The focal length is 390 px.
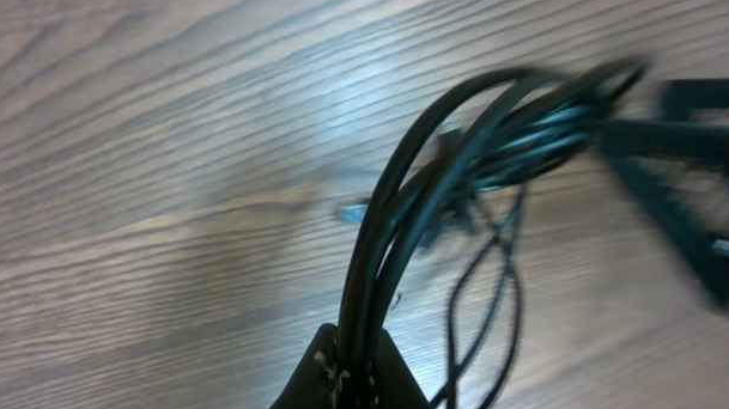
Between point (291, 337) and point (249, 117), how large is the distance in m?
0.14

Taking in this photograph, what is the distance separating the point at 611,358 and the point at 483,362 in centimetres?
10.4

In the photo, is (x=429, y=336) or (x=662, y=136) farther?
(x=429, y=336)

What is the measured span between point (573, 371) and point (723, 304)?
0.19 metres

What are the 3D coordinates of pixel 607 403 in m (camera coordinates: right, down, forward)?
(0.188, 0.155, 0.298)

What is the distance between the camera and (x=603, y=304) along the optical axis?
0.29m

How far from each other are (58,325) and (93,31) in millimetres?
176

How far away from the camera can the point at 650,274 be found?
29.1cm

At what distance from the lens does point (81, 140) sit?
0.735 ft

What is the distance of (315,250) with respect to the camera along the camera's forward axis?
25.1 centimetres

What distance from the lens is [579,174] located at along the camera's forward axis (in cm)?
27.3

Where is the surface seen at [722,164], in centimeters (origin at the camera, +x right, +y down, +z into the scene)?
(11.7, -1.3, 12.6)

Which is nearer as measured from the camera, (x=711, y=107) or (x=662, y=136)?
(x=662, y=136)

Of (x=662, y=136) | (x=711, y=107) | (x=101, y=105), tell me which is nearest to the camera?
(x=662, y=136)

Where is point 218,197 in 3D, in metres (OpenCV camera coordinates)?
(-0.090, -0.004, 0.239)

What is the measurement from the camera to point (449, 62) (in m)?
0.25

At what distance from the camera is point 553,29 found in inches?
10.21

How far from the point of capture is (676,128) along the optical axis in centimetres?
13.6

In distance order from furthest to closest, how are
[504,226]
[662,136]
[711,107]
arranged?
[504,226]
[711,107]
[662,136]

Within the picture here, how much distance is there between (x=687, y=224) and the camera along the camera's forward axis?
14.0 centimetres

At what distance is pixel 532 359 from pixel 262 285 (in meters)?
0.20

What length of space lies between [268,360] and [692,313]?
12.69 inches
